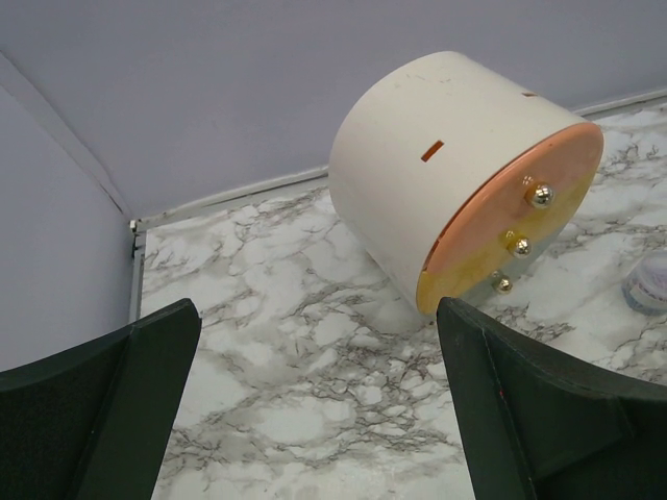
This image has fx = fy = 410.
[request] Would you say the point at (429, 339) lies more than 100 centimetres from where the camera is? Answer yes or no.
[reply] No.
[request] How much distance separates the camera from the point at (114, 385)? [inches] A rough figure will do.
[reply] Approx. 4 inches.
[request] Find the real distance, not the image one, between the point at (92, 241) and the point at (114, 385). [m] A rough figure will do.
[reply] Approx. 0.56 metres.
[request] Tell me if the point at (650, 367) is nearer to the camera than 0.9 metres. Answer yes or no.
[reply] Yes.
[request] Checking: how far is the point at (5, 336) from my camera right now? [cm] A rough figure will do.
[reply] Approx. 39 centimetres.
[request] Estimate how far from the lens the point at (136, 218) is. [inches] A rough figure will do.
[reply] Approx. 27 inches.
